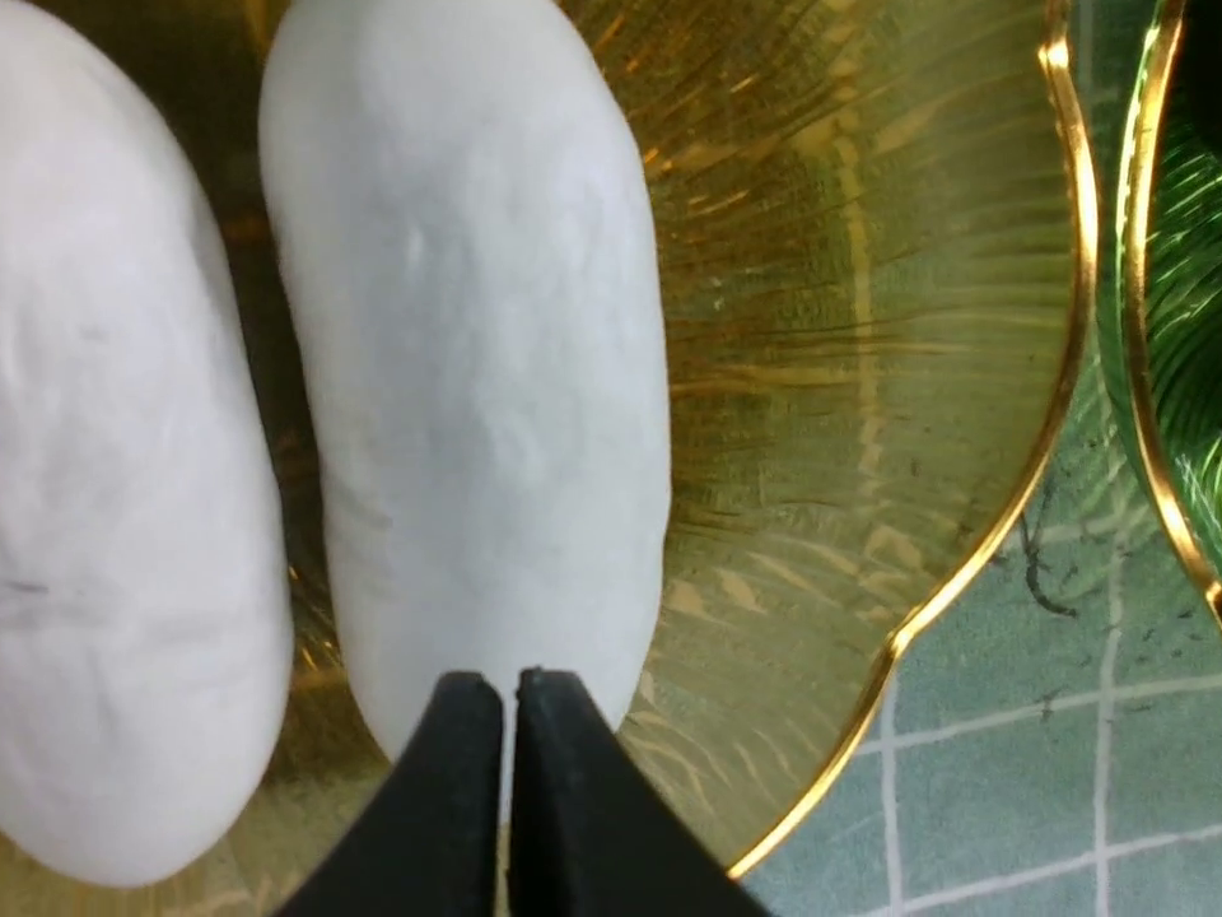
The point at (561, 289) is 47 mm above the table.
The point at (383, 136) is 46 mm above the table.
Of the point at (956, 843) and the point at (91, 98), the point at (956, 843) is lower.
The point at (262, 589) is 42 mm above the table.
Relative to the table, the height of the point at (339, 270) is 45 mm.
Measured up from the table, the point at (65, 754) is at 52 mm.
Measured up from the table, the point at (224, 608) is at 48 mm.
